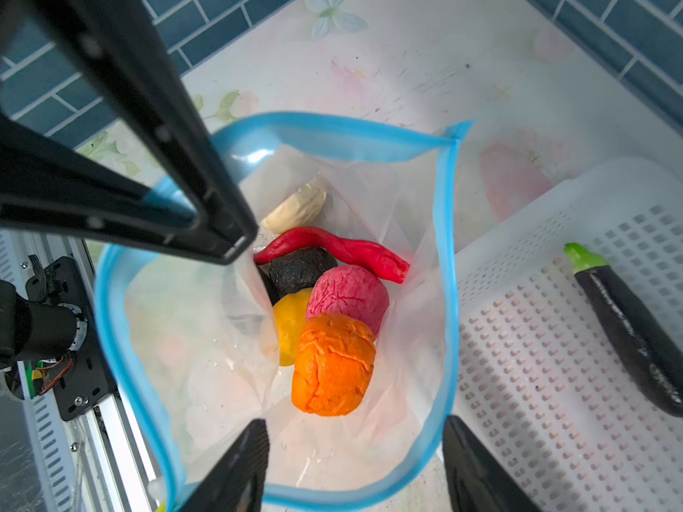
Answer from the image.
Q: Let's figure out how wide the orange ball is.
A) 1.8 in B) 0.9 in C) 1.2 in
A: A) 1.8 in
Q: Work out how far the black toy eggplant seen at x=660, y=368 is from the orange ball seen at x=336, y=347.
A) 76.6 in B) 11.7 in C) 21.9 in D) 41.0 in
A: B) 11.7 in
